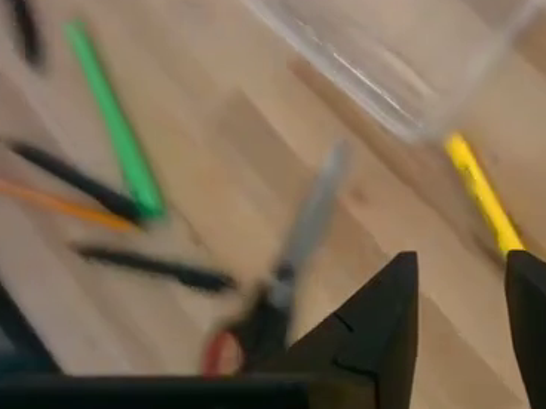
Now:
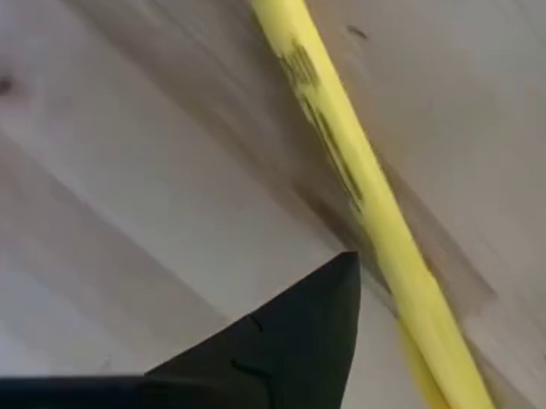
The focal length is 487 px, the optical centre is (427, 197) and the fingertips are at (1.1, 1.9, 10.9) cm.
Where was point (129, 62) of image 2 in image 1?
[405, 184]
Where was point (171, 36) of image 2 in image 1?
[421, 172]
